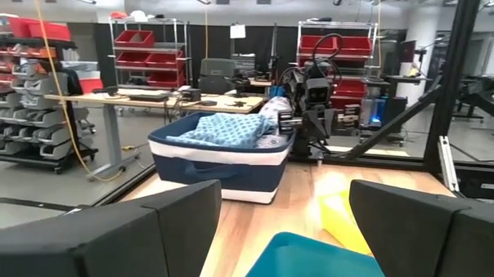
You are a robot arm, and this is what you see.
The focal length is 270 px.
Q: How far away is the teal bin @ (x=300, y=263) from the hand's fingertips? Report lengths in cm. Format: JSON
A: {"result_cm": 27}
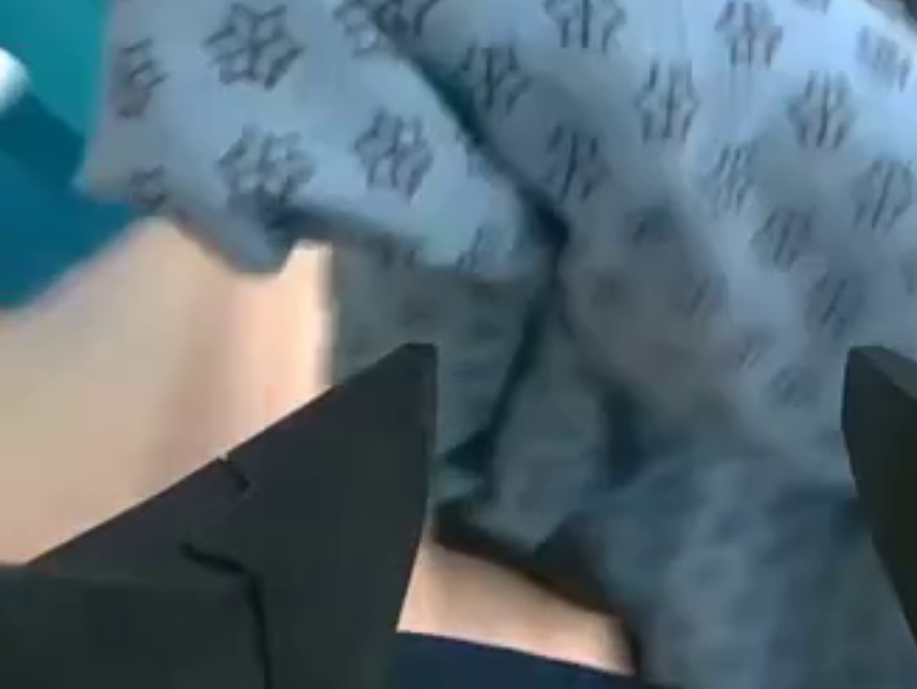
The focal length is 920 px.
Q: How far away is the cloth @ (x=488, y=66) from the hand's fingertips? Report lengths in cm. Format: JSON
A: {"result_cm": 4}
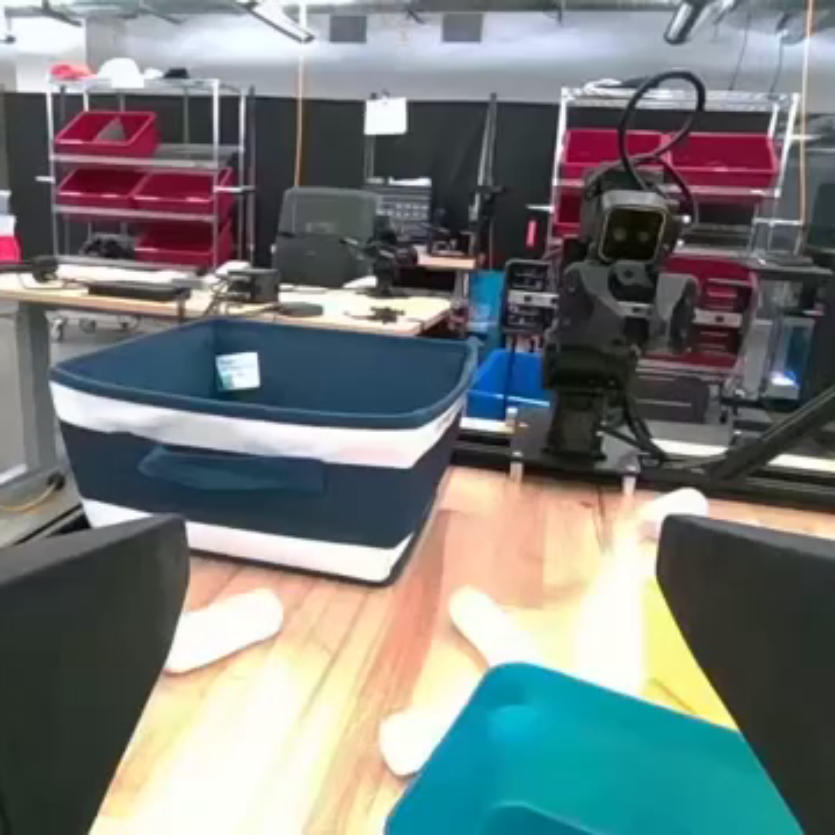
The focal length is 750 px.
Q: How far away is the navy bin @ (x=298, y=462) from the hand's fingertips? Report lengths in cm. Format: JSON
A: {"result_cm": 37}
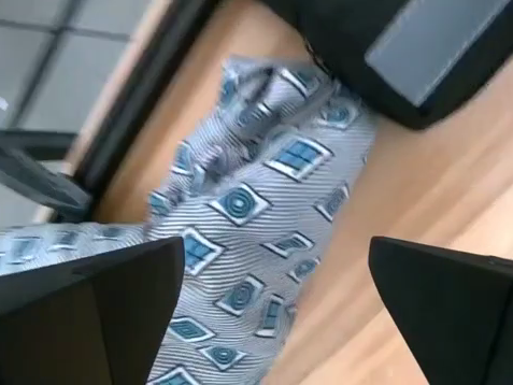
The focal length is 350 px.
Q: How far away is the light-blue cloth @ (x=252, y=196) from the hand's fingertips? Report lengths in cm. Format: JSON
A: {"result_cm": 3}
